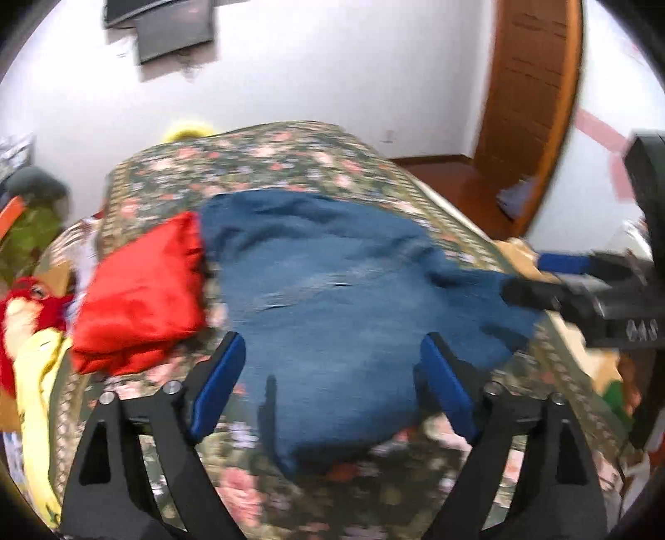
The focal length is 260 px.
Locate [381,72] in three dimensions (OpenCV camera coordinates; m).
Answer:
(0.301, -1.202, 1.200)

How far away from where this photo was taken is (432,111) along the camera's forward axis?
60.20 inches

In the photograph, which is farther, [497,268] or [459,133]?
[459,133]

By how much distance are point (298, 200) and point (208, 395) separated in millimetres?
219

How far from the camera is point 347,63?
3.613ft

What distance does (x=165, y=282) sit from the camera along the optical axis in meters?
0.26

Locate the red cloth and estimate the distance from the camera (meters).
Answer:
[140, 287], 0.259 meters

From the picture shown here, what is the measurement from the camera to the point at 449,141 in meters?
1.79

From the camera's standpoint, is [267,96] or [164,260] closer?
[164,260]

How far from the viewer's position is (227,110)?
3.484 feet

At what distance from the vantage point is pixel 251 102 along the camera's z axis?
1087 mm

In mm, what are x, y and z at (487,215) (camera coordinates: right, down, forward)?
(992, -341, 1394)

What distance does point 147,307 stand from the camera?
238 millimetres

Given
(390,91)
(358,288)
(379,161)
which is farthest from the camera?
(390,91)

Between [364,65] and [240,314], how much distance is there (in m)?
1.57

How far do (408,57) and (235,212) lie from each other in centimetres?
167.9

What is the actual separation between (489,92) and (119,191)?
230.6 centimetres

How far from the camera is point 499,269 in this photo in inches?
12.87
